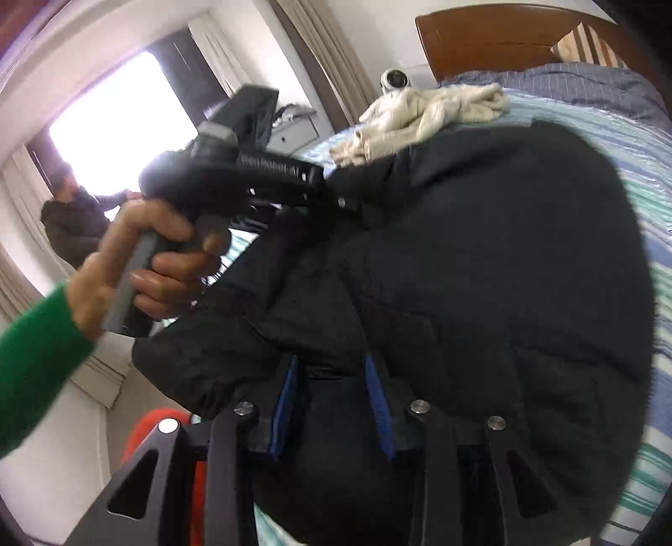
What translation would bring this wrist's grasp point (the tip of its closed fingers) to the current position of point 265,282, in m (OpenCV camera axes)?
(-0.037, -0.040, 0.008)

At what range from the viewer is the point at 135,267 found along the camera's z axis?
12.7cm

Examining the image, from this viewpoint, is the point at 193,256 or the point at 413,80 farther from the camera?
the point at 413,80

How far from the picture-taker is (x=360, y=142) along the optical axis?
53.8 cm

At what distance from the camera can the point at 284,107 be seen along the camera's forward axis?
177.3 cm

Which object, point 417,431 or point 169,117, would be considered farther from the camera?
point 169,117

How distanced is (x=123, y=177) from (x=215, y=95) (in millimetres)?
1152

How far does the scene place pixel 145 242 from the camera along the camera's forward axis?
0.424ft

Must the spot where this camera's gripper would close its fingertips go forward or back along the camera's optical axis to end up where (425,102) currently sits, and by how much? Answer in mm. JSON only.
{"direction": "forward", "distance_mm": 476}

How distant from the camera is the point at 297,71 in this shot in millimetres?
1489

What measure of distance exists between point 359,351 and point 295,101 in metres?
2.304

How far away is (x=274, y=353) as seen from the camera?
0.405 ft

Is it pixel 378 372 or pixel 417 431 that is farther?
pixel 378 372

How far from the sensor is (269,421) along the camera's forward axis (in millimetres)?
70

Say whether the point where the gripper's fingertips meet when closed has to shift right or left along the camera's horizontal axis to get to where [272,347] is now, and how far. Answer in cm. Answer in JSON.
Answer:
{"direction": "left", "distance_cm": 3.1}

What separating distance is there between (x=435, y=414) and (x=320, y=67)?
2.221 metres

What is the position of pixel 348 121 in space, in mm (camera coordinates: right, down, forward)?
(130, -1345, 1765)

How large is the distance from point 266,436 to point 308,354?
0.056 metres

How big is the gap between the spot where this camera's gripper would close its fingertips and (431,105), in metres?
0.773

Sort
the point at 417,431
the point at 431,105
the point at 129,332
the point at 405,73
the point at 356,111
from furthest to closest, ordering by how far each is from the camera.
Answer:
1. the point at 356,111
2. the point at 405,73
3. the point at 431,105
4. the point at 129,332
5. the point at 417,431

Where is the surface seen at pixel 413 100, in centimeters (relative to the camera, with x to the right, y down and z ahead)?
(25.1, -58.9, 62.0)

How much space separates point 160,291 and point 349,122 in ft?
6.994

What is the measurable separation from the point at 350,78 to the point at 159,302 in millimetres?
2256

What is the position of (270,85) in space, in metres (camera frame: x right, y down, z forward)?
(-0.553, -1.813, 1.730)

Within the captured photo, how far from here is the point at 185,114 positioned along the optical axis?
173.5 centimetres

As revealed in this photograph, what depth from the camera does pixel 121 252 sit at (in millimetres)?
123

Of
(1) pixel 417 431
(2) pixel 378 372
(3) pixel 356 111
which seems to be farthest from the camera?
(3) pixel 356 111
